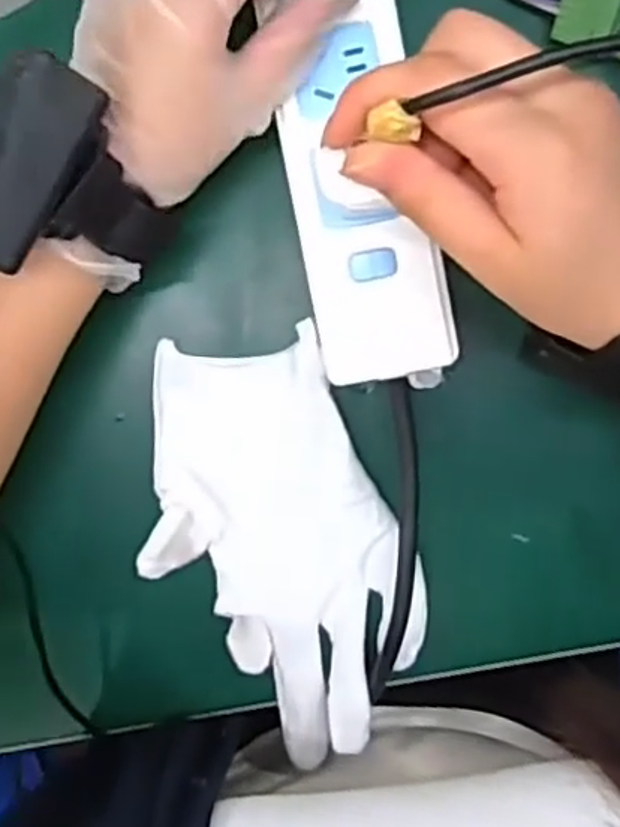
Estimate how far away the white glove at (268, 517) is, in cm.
39.2
